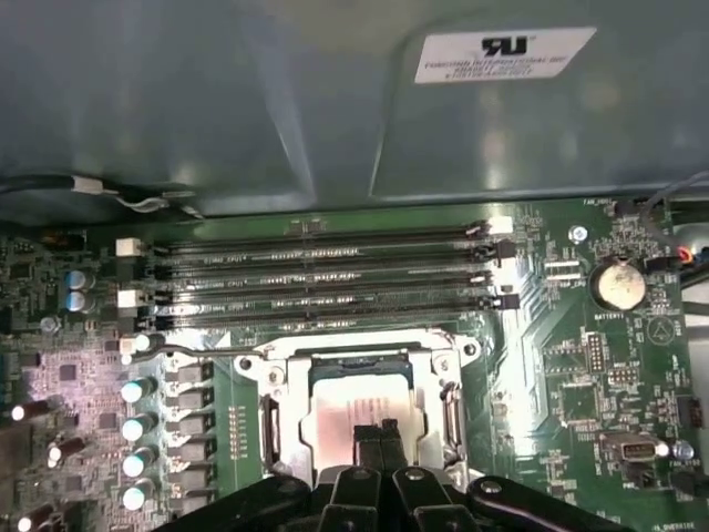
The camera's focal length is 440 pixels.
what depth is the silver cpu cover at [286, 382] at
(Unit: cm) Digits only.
17.9

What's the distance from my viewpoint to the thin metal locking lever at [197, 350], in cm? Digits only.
18.4

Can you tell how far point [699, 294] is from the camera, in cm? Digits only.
20.7

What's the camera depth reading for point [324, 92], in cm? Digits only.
9.3

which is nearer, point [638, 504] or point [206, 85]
point [206, 85]

